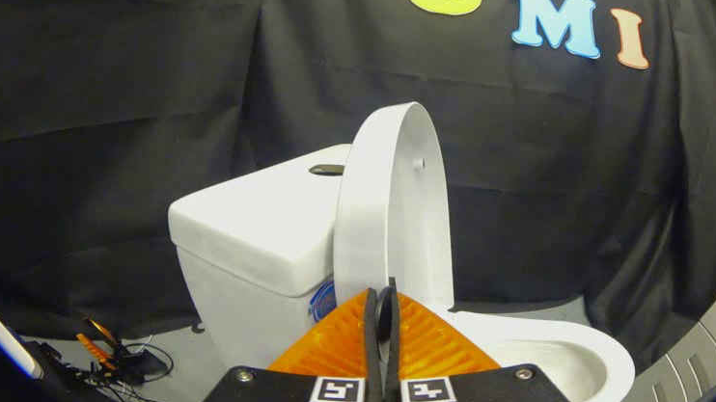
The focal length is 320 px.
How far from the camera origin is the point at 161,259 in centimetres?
80.5

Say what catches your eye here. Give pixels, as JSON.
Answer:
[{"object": "toilet lid", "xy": [390, 208]}, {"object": "tank", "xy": [257, 227]}, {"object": "open bowl", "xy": [584, 362]}]

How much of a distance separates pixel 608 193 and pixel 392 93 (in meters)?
0.94

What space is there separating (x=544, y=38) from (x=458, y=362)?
1.22 m

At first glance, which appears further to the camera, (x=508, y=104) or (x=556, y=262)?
(x=556, y=262)

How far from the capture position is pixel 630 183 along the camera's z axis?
3.006ft

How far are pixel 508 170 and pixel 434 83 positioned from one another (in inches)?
16.63

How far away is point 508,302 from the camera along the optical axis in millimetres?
1145

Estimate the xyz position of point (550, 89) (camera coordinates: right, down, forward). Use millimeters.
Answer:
(667, -433, 885)

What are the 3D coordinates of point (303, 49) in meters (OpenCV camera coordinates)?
(-0.199, -0.578, 0.945)

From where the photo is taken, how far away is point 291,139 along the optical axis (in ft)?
3.31

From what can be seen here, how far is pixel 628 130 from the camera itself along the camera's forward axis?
857 mm

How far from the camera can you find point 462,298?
115.6cm

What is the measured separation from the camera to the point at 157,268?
0.79m

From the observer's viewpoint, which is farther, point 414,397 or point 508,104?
point 508,104

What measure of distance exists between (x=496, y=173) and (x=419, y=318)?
98.8cm

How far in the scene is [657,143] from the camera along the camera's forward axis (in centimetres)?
80.9

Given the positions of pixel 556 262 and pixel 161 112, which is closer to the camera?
pixel 161 112
